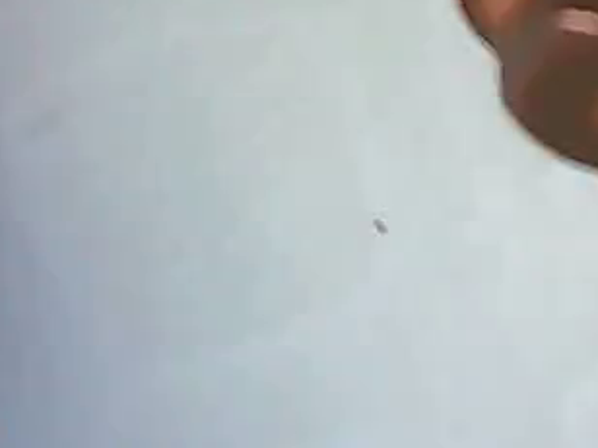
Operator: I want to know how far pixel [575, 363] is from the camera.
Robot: 289 millimetres
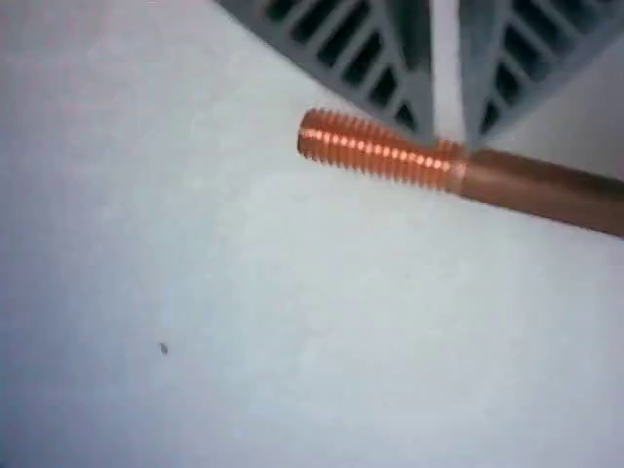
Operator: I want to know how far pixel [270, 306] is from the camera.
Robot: 182 millimetres
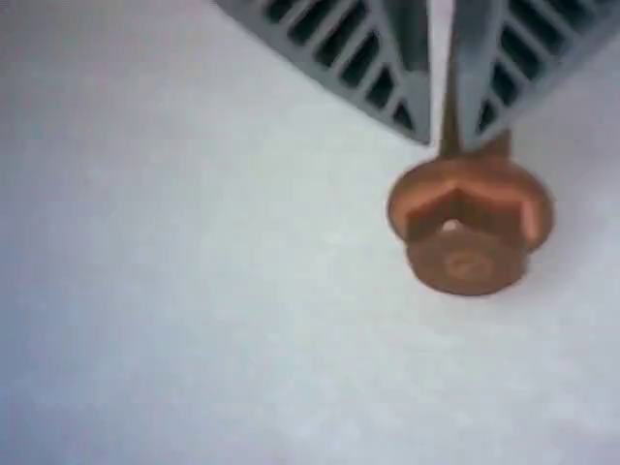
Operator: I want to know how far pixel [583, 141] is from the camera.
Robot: 164 millimetres
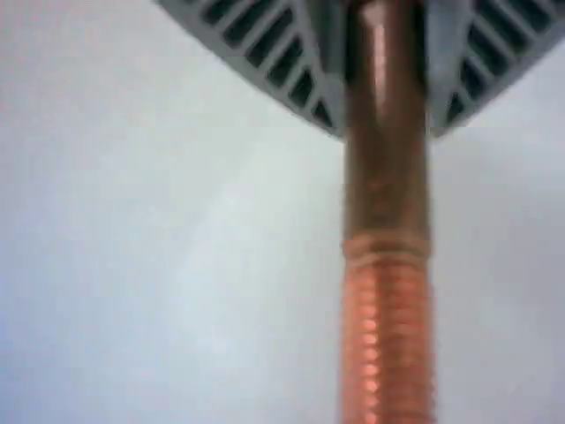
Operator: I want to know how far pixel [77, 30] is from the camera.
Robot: 122 millimetres
